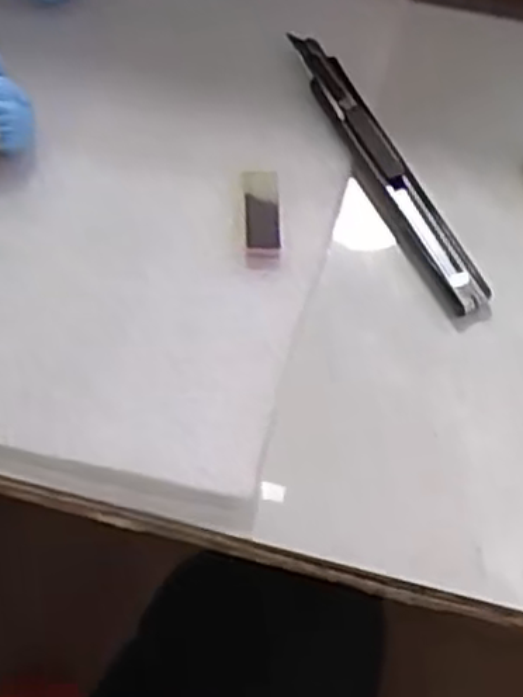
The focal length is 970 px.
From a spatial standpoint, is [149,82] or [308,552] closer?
[308,552]

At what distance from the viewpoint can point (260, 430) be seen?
34.7 centimetres

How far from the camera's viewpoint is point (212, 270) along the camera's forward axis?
0.38m

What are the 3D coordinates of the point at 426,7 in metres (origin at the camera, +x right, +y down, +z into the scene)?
(0.073, -0.147, 0.437)

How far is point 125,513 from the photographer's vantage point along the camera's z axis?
0.35 metres

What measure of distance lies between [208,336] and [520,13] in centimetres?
20.2

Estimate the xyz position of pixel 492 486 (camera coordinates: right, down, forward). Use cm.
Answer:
(8.3, 5.0, 33.7)

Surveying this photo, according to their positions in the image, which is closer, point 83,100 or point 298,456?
point 298,456

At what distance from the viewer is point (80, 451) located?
0.35 metres

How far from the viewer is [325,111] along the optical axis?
405 mm

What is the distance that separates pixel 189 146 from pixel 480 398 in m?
0.17

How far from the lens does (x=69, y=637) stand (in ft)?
3.29

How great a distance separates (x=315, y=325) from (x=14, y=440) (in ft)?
0.38

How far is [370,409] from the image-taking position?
353 millimetres

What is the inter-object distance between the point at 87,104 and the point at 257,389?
0.15 meters

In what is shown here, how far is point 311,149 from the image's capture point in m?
0.40

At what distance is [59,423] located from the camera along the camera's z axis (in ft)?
1.17

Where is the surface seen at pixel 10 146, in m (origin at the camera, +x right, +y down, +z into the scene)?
(-0.097, -0.078, 0.410)

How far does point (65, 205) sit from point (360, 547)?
186 millimetres

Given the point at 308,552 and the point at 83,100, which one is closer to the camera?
the point at 308,552
